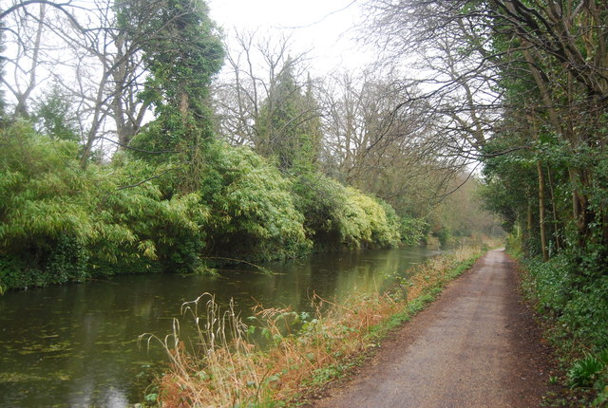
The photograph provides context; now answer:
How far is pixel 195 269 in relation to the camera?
1705 cm

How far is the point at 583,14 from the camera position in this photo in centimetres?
773

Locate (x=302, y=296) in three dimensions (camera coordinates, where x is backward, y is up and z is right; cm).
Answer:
(-1342, -274, -4)

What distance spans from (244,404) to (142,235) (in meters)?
12.9

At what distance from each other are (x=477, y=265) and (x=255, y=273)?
37.0 ft

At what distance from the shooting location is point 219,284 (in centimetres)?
1504

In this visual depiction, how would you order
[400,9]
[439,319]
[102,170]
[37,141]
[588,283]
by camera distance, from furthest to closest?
1. [102,170]
2. [37,141]
3. [439,319]
4. [588,283]
5. [400,9]

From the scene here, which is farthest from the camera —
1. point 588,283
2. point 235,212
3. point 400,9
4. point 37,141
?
point 235,212

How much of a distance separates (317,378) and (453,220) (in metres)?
49.8

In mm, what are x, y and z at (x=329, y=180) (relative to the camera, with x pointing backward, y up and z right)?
(-26062, 1335, 1444)

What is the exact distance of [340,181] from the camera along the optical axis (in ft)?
101

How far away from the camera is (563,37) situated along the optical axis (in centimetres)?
573

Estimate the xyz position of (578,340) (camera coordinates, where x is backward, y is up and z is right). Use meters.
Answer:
(-6.19, -1.86, 3.73)

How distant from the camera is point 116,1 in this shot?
855cm

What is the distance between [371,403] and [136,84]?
828 cm

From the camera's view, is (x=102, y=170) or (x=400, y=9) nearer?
(x=400, y=9)

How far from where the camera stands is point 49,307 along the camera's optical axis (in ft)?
34.1

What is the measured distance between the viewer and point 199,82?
1884cm

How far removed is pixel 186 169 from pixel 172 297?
5.77 m

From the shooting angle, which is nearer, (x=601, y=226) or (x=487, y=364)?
(x=487, y=364)

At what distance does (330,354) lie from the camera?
6.13 m

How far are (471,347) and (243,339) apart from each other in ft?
13.3
